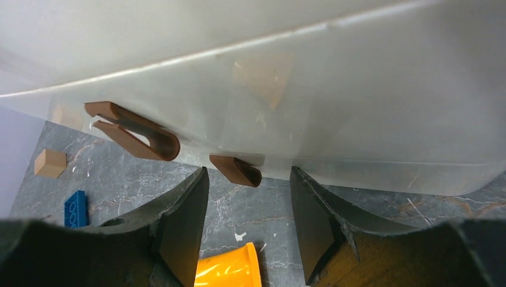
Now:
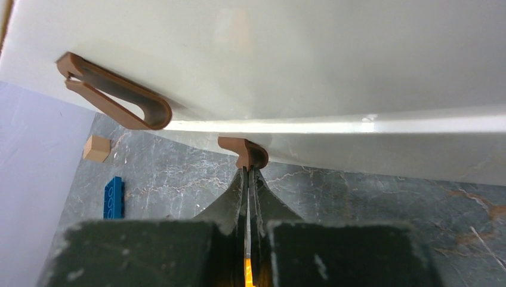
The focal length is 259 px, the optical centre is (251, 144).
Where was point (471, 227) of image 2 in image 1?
[408, 198]
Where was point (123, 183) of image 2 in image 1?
[87, 197]
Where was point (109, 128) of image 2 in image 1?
[64, 141]
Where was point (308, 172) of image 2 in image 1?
hidden
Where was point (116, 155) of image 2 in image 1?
[74, 169]
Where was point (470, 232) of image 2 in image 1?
[407, 202]
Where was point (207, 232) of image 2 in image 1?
on the gripper
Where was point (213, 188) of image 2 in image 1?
hidden
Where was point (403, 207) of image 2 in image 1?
[361, 190]
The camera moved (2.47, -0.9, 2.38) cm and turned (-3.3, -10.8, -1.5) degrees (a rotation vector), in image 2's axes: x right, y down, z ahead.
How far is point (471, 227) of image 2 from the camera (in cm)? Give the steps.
Match in image 1: (408, 198)
Lens distortion: small
Corrected for the turn = (408, 198) rotated by (3.3, 10.8, 1.5) degrees = (480, 195)
Shift in y = 195 - 227 = -32 px
Pixels from centre = 195 - 144 = 51 px
Depth = (focal length · move down - pixels from centre · move ahead) / shift = (259 · (-0.9) - 51 · 2.38) / (-32) = (-233.1 - 121.38) / (-32) = -354.48 / (-32) = 11.1 cm
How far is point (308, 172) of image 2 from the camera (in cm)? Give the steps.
Match in image 1: hidden, so can't triangulate
Depth by eye ≈ 16.9 cm
